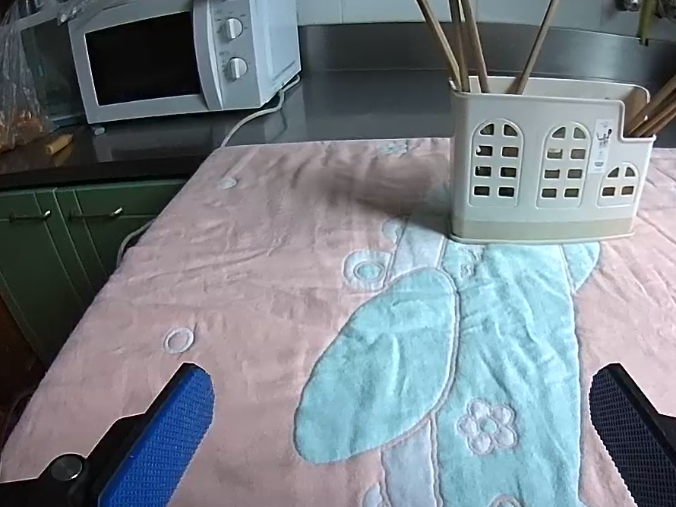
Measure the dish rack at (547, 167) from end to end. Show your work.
True span ~ 15.7 cm
Edges: (552, 243), (553, 78)
Span in pixels = sqrt((553 - 552)**2 + (243 - 78)**2) = 165 px
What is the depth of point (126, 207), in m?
0.737
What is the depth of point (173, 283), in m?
0.387
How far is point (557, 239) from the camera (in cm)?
43.4
